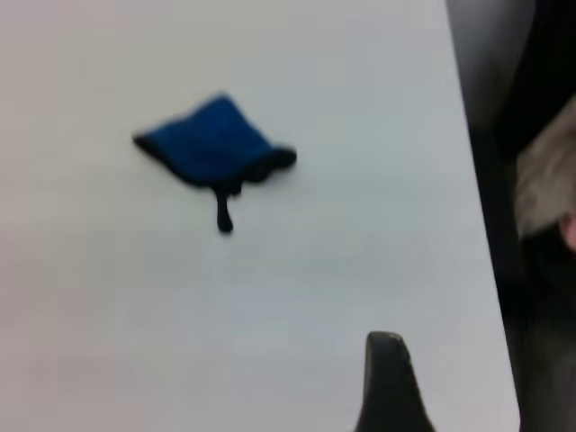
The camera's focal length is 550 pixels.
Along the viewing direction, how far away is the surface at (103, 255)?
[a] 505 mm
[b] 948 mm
a
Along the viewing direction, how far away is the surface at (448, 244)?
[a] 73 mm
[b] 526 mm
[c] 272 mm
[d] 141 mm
b
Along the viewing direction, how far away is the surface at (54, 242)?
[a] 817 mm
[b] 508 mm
b
